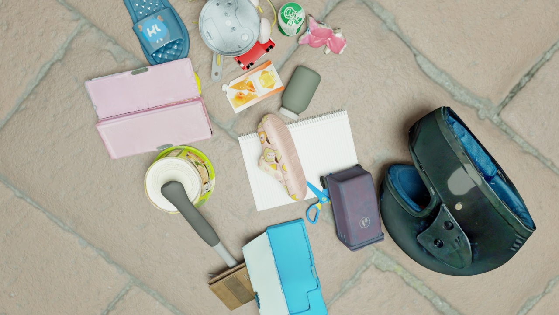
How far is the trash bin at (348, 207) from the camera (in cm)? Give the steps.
Edges: (342, 170), (365, 246)
Real size: about 17.1 cm
Size in the image = sqrt((365 - 342)^2 + (246 - 170)^2) = 79 px
Focal length: about 400 px
Depth = focal length * real size / size in the image = 400 * 17.1 / 79 = 86.6 cm
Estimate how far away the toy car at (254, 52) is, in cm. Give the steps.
Edges: (238, 65), (272, 41)
Real size: about 8.9 cm
Size in the image = sqrt((272 - 238)^2 + (65 - 41)^2) = 42 px
Depth = focal length * real size / size in the image = 400 * 8.9 / 42 = 84.8 cm
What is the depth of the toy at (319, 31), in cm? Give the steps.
Edges: (304, 31), (345, 47)
Real size: about 9.3 cm
Size in the image = sqrt((345 - 304)^2 + (47 - 31)^2) = 44 px
Depth = focal length * real size / size in the image = 400 * 9.3 / 44 = 84.5 cm
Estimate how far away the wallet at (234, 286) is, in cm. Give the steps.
Edges: (209, 288), (247, 269)
Real size: about 9.5 cm
Size in the image = sqrt((247 - 209)^2 + (288 - 269)^2) = 42 px
Depth = focal length * real size / size in the image = 400 * 9.5 / 42 = 90.5 cm
